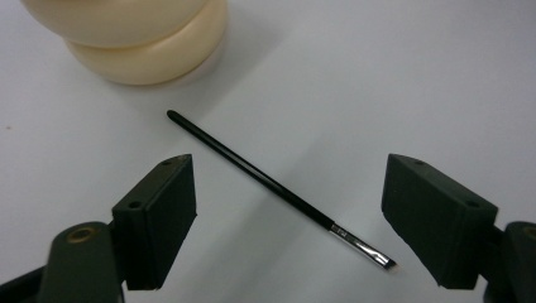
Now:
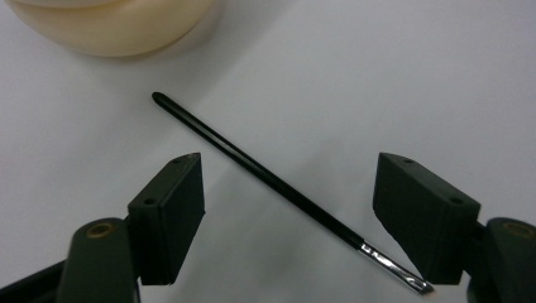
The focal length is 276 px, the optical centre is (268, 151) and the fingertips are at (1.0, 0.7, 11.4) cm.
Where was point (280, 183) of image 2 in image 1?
[275, 185]
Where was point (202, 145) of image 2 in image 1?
[206, 152]
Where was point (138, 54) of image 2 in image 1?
[159, 83]
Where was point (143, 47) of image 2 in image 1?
[163, 76]
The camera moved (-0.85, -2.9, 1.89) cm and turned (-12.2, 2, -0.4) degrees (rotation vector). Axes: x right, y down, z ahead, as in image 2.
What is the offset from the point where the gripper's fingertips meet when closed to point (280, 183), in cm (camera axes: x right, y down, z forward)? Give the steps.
Same point in image 1: (275, 185)
Lens distortion: small
With the camera's turn undone = (275, 185) rotated by (12.2, -2, 0.4) degrees = (265, 126)
Parallax in y = 126 - 183 = -57 px
Pixels from centre = 126 - 151 = -25 px
Depth = (focal length * move down - pixels from centre * move ahead) / parallax = (276 * (-2.9) - (-25) * 1.89) / (-57) = (-800.4 - (-47.25)) / (-57) = -753.15 / (-57) = 13.2 cm
Right of the camera = (x - centre x) * depth / focal length = (280 - 268) * 13.2 / 276 = 0.6 cm
Down from the camera = (y - centre y) * depth / focal length = (183 - 151) * 13.2 / 276 = 1.5 cm
From the fingertips = (right, down, depth) - fingertips = (0.6, 1.5, 13.2) - (1.0, 0.7, 11.4) = (-0.4, 0.8, 1.8) cm
If I closed now, would that point be between the fingertips? no
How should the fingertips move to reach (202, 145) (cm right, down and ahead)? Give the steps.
Same point in image 1: (206, 152)
Lens distortion: small
With the camera's turn undone = (206, 152) rotated by (12.2, -2, 0.4) degrees = (194, 92)
Parallax in y = 92 - 145 = -53 px
Pixels from centre = 92 - 151 = -59 px
Depth = (focal length * move down - pixels from centre * move ahead) / parallax = (276 * (-2.9) - (-59) * 1.89) / (-53) = (-800.4 - (-111.51)) / (-53) = -688.89 / (-53) = 13.0 cm
Right of the camera = (x - centre x) * depth / focal length = (202 - 268) * 13.0 / 276 = -3.1 cm
Down from the camera = (y - centre y) * depth / focal length = (145 - 151) * 13.0 / 276 = -0.3 cm
From the fingertips = (right, down, depth) - fingertips = (-3.1, -0.3, 13.0) - (1.0, 0.7, 11.4) = (-4.1, -1.0, 1.6) cm
If I closed now, would that point be between the fingertips? no
